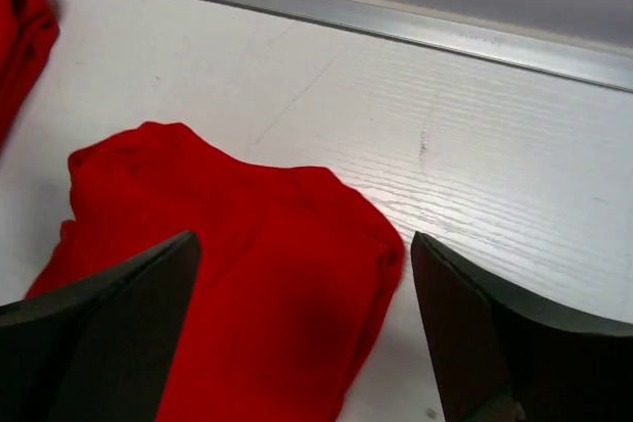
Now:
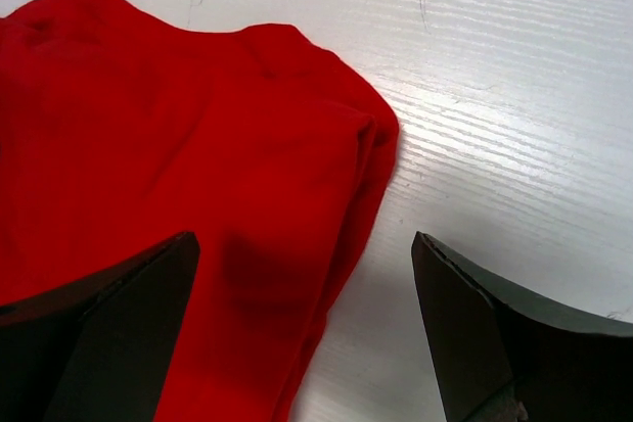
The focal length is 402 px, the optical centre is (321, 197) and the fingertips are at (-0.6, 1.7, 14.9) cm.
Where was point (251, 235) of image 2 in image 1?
[293, 329]
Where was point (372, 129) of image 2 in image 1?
[386, 255]
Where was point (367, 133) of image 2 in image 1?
[383, 257]
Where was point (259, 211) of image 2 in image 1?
[299, 310]
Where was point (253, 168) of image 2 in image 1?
[297, 277]
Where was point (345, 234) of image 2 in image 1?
[362, 329]
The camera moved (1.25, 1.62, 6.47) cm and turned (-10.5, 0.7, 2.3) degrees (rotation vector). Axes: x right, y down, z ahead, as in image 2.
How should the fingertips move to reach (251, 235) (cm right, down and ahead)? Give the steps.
Same point in image 1: (293, 329)
Lens distortion: small
Corrected for the turn = (293, 329) rotated by (10.5, -0.7, -2.3) degrees = (293, 252)
Shift in x = 293 - 251 = 42 px
Pixels from centre = 293 - 321 = -28 px
Depth = (focal length * move right - pixels from centre * move ahead) / shift = (402 * 1.25 - (-28) * 6.47) / 42 = (502.5 - (-181.16)) / 42 = 683.66 / 42 = 16.3 cm
Right of the camera = (x - centre x) * depth / focal length = (251 - 321) * 16.3 / 402 = -2.8 cm
Down from the camera = (y - centre y) * depth / focal length = (235 - 197) * 16.3 / 402 = 1.5 cm
Offset = (right, down, depth) - fingertips = (-2.8, 1.5, 16.3) - (-0.6, 1.7, 14.9) = (-2.2, -0.2, 1.4) cm
Between the fingers? maybe
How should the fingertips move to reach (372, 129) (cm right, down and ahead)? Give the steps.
Same point in image 1: (386, 255)
Lens distortion: small
Corrected for the turn = (386, 255) rotated by (10.5, -0.7, -2.3) degrees = (381, 178)
Shift in y = 178 - 129 = 49 px
Pixels from centre = 178 - 197 = -19 px
Depth = (focal length * move down - pixels from centre * move ahead) / shift = (402 * 1.62 - (-19) * 6.47) / 49 = (651.24 - (-122.93)) / 49 = 774.17 / 49 = 15.8 cm
Right of the camera = (x - centre x) * depth / focal length = (372 - 321) * 15.8 / 402 = 2.0 cm
Down from the camera = (y - centre y) * depth / focal length = (129 - 197) * 15.8 / 402 = -2.7 cm
Offset = (right, down, depth) - fingertips = (2.0, -2.7, 15.8) - (-0.6, 1.7, 14.9) = (2.6, -4.4, 0.9) cm
Between the fingers? no
